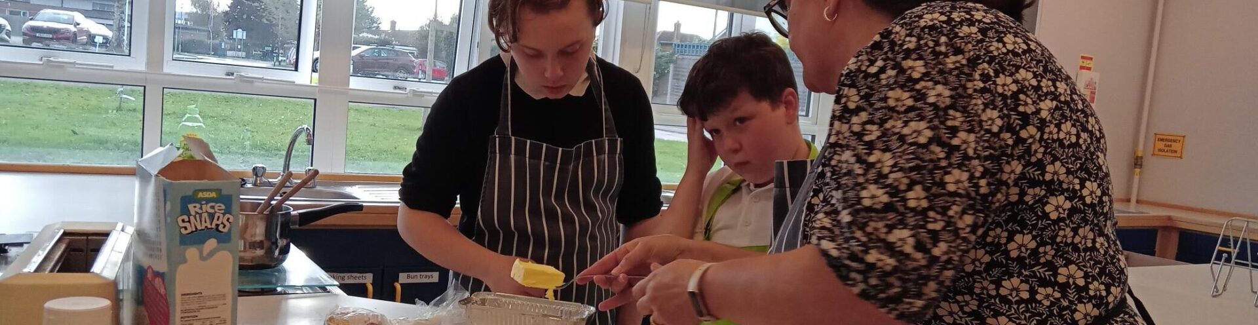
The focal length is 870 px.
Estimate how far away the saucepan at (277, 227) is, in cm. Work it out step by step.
Edge pixels: (240, 212), (362, 210)
Actual size across the line of sight ≈ 19.6 cm
Size in pixels = √((362 − 240)² + (212 − 210)²) = 122 px
Distance = focal length × actual size / size in pixels = 870 × 19.6 / 122 = 139.8 cm
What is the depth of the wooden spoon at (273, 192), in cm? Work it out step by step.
Edge pixels: (290, 172), (258, 213)
Actual size across the line of sight ≈ 8.6 cm
Size in pixels = √((290 − 258)² + (213 − 172)²) = 52 px
Distance = focal length × actual size / size in pixels = 870 × 8.6 / 52 = 143.9 cm
